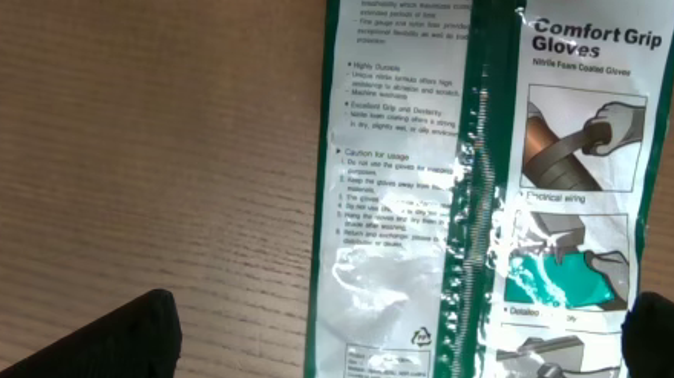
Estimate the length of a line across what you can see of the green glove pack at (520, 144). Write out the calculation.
Real size ≈ 13.3 cm
Endpoints: (322, 132), (659, 153)
Apparent size = √((659 − 322)² + (153 − 132)²) = 338 px
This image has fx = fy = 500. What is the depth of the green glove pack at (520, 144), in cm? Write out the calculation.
Depth = focal length × real size ÷ apparent size = 500 × 13.3 ÷ 338 = 19.7 cm
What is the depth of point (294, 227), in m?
0.207
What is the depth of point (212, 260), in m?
0.210
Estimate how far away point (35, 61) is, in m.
0.201
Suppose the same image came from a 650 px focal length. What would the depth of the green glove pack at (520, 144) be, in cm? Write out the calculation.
Depth = focal length × real size ÷ apparent size = 650 × 13.3 ÷ 338 = 25.6 cm
